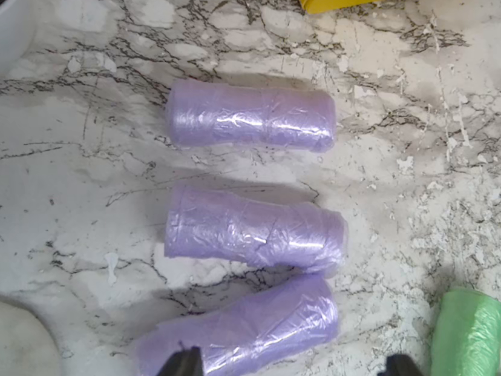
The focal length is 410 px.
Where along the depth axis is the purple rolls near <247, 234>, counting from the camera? Roughly 217 millimeters from the viewpoint.
